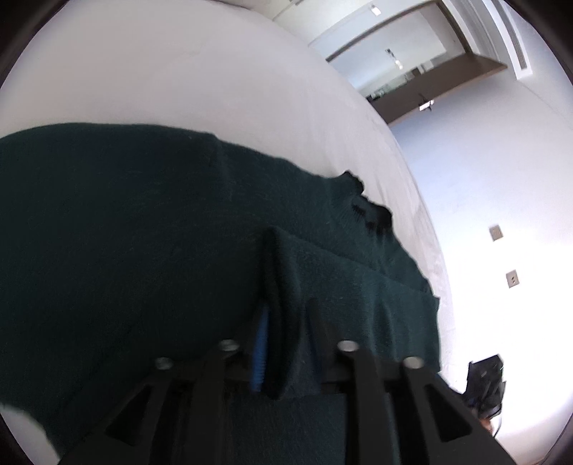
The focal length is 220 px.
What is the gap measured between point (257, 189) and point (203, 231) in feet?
0.188

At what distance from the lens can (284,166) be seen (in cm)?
18.1

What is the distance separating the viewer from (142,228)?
0.096 meters

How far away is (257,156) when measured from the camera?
0.545ft

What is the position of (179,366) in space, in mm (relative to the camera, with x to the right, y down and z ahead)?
(-42, 48, 70)

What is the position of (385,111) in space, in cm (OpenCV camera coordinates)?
(103.3, -137.7, 176.5)

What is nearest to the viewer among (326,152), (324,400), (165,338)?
(165,338)

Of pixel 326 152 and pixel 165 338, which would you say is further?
pixel 326 152

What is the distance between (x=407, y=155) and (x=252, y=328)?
2080 millimetres

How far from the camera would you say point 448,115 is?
4.300 ft

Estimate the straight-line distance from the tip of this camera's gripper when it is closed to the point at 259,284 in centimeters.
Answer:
1.9

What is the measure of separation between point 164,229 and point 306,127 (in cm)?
23.6

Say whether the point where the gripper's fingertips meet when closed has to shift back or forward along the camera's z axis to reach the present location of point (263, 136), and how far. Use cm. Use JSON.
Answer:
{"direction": "forward", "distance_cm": 6.2}

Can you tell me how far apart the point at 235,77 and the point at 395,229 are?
0.349 m

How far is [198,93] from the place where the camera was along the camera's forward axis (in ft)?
0.507

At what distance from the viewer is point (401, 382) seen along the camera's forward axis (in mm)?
60

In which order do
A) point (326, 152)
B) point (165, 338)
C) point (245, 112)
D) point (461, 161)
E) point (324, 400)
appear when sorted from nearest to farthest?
point (165, 338) < point (324, 400) < point (245, 112) < point (326, 152) < point (461, 161)

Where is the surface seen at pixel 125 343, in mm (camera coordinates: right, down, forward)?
(-75, 46, 75)

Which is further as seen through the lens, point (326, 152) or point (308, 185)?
point (326, 152)

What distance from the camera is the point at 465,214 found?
114.4 cm

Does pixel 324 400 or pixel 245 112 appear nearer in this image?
pixel 324 400

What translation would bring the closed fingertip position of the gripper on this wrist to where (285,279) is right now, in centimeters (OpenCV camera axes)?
(0.0, -1.4, 0.3)

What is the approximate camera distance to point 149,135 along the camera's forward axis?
0.107 meters

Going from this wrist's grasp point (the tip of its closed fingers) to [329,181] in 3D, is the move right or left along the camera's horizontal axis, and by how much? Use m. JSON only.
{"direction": "right", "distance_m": 0.046}

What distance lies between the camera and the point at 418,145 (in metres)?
1.548

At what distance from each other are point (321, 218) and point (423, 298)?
23.8cm

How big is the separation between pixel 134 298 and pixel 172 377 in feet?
0.150
